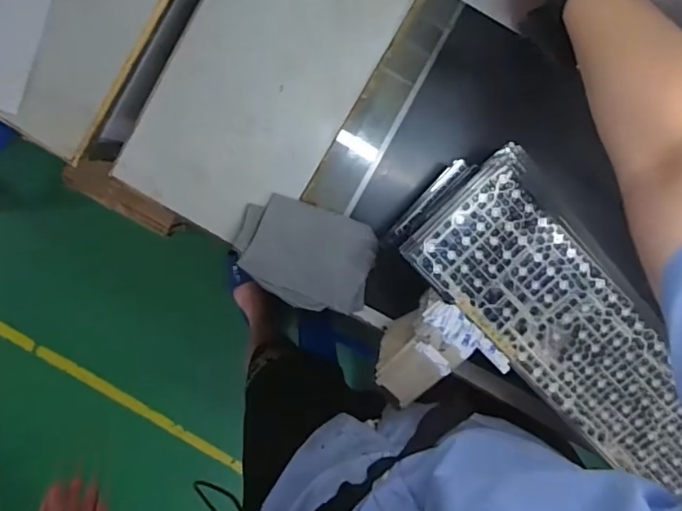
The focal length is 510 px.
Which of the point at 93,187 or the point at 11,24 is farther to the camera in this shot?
the point at 93,187

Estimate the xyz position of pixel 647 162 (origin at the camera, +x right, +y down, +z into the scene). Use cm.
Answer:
(21.5, -6.6, 37.6)

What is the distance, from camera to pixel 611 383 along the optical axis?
53.6 cm

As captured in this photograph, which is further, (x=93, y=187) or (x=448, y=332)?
(x=93, y=187)

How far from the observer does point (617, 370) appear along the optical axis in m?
0.534

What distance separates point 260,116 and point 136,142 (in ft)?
0.468

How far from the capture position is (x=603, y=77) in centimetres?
42.7

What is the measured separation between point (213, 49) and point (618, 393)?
55.9cm

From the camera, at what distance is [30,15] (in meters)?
0.569

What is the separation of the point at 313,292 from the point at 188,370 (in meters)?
0.967

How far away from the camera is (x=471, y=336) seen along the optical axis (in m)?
0.512

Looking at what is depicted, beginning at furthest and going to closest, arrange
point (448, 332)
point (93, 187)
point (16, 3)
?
point (93, 187)
point (16, 3)
point (448, 332)

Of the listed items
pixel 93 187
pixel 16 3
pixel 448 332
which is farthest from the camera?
pixel 93 187

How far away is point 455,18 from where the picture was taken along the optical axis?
1.918 feet

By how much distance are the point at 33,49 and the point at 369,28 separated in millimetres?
384

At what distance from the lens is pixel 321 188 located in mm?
600

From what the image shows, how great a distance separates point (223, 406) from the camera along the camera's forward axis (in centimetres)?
141.0

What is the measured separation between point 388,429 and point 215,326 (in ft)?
3.098

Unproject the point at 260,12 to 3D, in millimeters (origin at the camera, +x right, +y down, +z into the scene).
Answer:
(-89, -268, 561)

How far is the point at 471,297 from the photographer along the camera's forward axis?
507 mm

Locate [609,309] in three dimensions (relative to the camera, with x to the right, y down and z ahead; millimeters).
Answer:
(263, 53, 522)

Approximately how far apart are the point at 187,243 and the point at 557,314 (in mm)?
1047

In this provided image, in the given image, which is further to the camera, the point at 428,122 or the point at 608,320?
the point at 428,122
